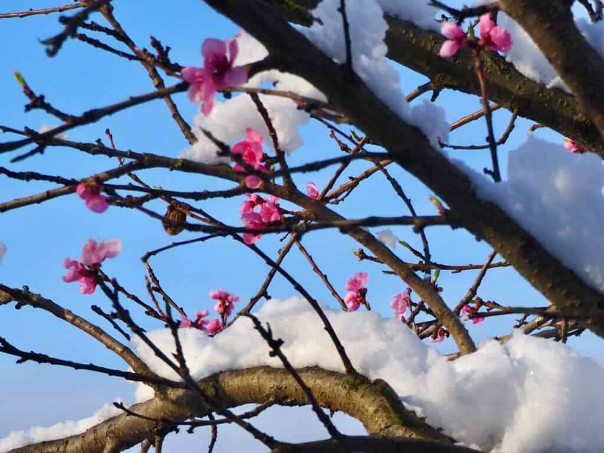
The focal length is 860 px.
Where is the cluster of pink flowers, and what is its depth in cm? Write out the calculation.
Pixel: (214, 72)
Edges: (197, 102), (233, 39)
Apparent size = sqrt((233 - 197)^2 + (102 - 39)^2) = 73 px
True size ≈ 3.8 cm
Depth = focal length * true size / apparent size = 860 * 3.8 / 73 = 44.8 cm
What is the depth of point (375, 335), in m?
0.60
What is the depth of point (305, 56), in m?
0.43
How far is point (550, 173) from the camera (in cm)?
48.5
